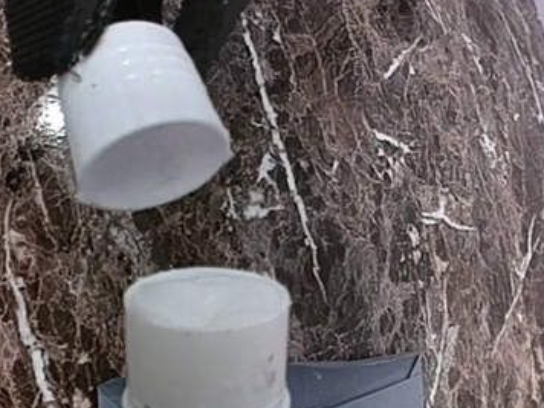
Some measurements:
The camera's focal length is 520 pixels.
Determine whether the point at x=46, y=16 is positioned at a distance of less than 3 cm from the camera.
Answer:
no
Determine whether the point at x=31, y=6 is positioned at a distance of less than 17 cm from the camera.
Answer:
yes
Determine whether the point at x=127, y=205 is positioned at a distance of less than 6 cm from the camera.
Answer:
no
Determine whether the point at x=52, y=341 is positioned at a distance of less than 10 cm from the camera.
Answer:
no
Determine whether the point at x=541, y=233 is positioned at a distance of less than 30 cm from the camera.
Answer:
no
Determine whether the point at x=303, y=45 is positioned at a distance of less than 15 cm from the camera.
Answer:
no
